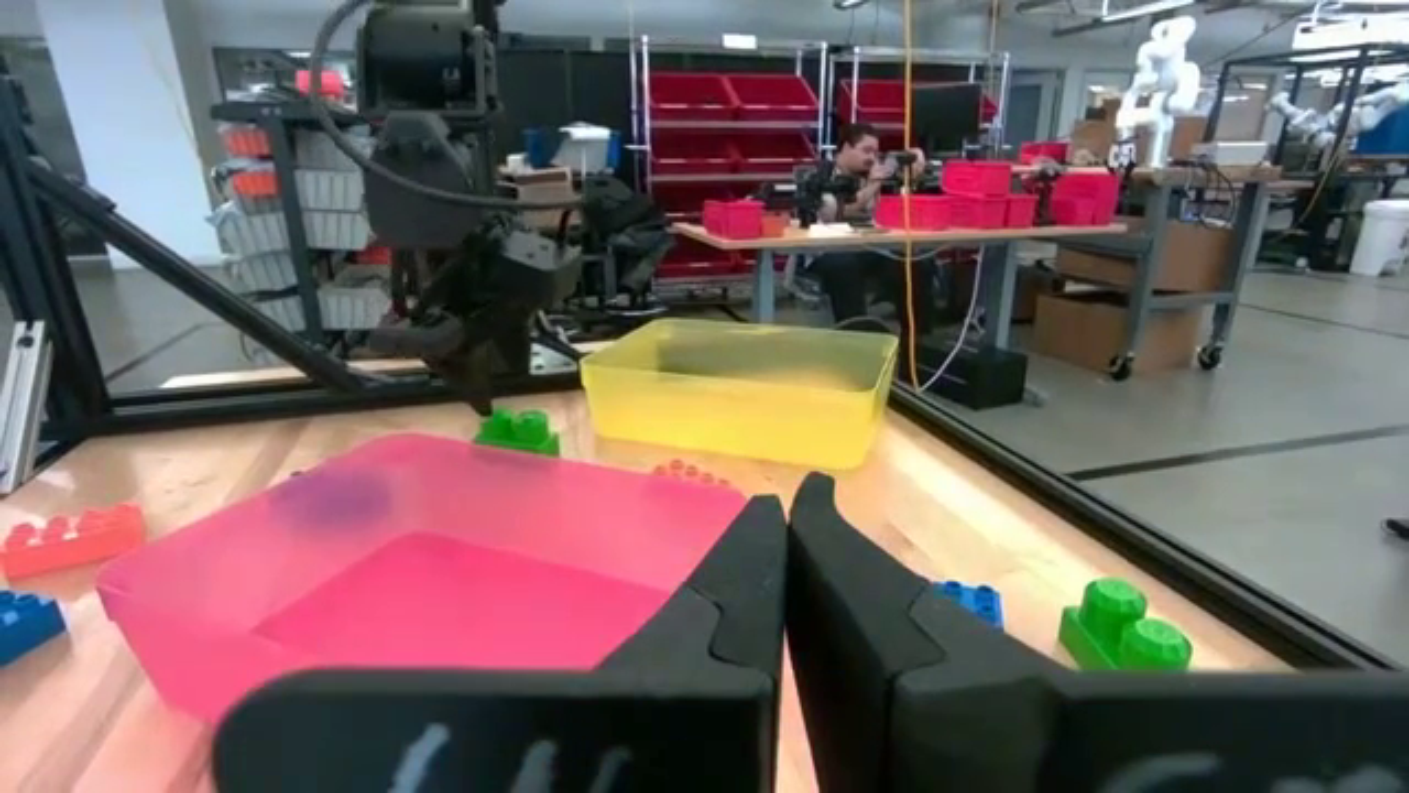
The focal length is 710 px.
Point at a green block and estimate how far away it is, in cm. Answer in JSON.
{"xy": [511, 430], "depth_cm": 56.7}
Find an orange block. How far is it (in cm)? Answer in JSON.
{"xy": [60, 547], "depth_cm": 43.2}
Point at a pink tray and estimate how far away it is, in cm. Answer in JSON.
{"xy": [443, 551], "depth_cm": 45.0}
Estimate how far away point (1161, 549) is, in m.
0.413
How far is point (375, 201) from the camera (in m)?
0.403
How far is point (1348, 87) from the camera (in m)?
4.099
